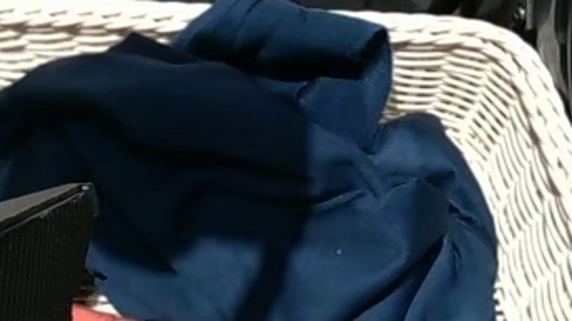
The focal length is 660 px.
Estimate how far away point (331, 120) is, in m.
0.28
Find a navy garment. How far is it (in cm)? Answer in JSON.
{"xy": [316, 237], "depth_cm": 24.5}
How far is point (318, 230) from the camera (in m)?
0.24
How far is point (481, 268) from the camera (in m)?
0.27
